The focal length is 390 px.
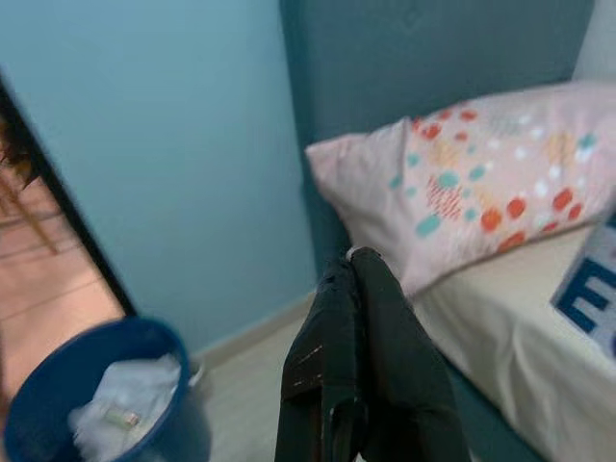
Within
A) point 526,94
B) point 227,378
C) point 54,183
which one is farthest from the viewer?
point 227,378

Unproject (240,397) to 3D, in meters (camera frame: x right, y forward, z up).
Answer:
(-0.165, 0.917, -0.392)

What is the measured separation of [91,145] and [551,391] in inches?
29.04

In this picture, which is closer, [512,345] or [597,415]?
[597,415]

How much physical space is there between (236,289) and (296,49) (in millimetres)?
529

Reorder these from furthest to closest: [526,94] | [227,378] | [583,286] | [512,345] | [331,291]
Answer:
[227,378]
[526,94]
[512,345]
[583,286]
[331,291]

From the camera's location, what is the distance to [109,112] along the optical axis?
23.39 inches

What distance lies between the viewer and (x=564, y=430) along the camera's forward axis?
0.499 meters

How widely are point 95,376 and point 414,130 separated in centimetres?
78.1

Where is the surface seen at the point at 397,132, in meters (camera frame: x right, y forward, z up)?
(0.148, 0.668, 0.165)

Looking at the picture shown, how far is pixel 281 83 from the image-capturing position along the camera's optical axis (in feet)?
2.402

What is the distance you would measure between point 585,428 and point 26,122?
83.1 cm

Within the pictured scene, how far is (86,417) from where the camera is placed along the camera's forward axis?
76.3 cm

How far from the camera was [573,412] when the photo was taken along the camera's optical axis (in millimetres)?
483

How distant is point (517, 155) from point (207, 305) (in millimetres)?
684

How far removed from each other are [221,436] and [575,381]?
2.266ft

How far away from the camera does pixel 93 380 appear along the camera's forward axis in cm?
79.5

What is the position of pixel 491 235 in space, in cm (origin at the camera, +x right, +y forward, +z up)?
(25.4, 55.3, -0.8)

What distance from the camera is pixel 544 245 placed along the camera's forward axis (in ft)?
1.991

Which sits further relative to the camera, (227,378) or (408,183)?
(227,378)

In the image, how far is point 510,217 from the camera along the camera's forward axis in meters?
0.555

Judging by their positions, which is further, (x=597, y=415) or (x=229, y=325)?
(x=229, y=325)

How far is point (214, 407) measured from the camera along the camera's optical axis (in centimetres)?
90.0
